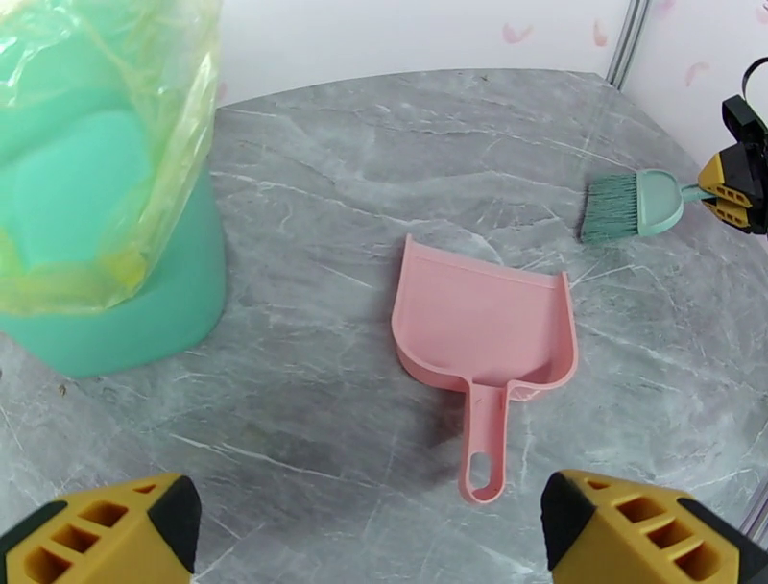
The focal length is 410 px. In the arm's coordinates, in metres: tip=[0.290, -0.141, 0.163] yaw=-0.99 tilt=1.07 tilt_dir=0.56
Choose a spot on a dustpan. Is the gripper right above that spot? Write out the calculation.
Dustpan: at (484, 323)
Going straight down, the gripper lands at: (367, 522)
Error right in the image ≈ 0.088 m
Error up in the image ≈ 0.145 m
Image right, in the arm's axes = (cos(yaw), sin(yaw)) = (cos(-0.99), sin(-0.99)) = (0.549, -0.836)
Image up, in the arm's axes = (-sin(yaw), cos(yaw)) = (0.836, 0.549)
Move = error right × image right + error up × image up = 0.088 × (0.549, -0.836) + 0.145 × (0.836, 0.549) = (0.170, 0.006) m
Goal = tip + move = (0.290, -0.141) + (0.170, 0.006) = (0.460, -0.135) m
Distance to move = √(0.170² + 0.006²) = 0.170 m
Lined up (within 0.02 m)? 0.170 ≥ 0.02, so no
